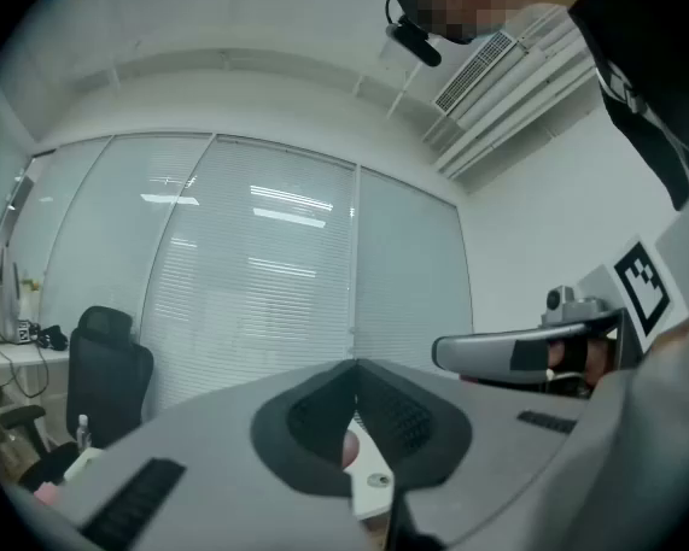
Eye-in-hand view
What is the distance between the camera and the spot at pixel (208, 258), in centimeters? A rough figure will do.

The depth is 82 cm.

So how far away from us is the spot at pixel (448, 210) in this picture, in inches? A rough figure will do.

Roughly 56 in.

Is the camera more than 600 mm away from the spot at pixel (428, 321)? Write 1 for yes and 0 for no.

1

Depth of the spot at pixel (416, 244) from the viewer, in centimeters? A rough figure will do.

121 cm, roughly.

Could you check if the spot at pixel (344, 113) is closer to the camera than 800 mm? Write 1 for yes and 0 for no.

0

